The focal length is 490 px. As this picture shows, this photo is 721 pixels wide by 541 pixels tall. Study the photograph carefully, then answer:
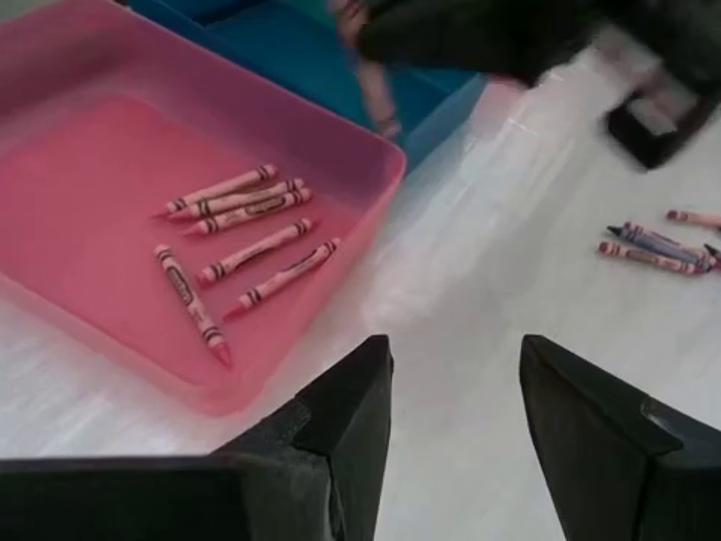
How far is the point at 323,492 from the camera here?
57mm

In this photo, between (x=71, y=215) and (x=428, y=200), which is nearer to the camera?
(x=71, y=215)

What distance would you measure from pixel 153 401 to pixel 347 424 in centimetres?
22.1

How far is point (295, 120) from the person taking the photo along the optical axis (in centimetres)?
33.5

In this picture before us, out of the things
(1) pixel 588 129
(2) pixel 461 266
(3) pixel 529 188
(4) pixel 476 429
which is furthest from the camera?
(1) pixel 588 129

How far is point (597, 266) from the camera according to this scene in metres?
0.363

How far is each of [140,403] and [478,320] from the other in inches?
7.93

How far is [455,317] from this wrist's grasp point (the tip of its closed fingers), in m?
0.213

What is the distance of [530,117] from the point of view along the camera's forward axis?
468mm

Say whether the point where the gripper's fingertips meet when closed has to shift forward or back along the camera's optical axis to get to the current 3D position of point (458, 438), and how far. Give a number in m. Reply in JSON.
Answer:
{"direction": "forward", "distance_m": 0.161}

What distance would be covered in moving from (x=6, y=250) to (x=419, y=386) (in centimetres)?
25.0

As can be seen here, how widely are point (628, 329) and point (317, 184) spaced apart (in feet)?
0.814

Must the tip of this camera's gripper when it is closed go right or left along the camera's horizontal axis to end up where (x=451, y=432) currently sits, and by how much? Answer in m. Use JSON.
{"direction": "right", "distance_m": 0.030}

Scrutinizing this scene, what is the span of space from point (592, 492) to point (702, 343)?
13.54 inches

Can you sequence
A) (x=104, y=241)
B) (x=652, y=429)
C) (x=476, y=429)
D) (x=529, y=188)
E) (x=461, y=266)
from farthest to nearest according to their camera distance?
1. (x=529, y=188)
2. (x=461, y=266)
3. (x=104, y=241)
4. (x=476, y=429)
5. (x=652, y=429)

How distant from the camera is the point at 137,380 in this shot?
0.862ft

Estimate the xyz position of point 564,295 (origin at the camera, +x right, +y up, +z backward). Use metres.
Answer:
(0.149, -0.018, -0.342)

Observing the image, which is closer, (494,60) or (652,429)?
(652,429)

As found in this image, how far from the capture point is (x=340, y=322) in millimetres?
301

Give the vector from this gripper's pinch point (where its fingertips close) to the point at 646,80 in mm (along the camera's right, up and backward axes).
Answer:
(97, 99, -82)

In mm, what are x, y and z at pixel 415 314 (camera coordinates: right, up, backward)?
(36, -29, -313)

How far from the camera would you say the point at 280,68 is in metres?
0.446

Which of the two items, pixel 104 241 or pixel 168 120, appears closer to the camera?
pixel 104 241

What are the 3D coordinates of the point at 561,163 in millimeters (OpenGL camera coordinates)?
(186, 100, -433)

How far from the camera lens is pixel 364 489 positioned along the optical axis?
0.077 meters

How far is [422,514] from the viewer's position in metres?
0.242

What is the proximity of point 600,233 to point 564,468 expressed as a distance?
35.4 centimetres
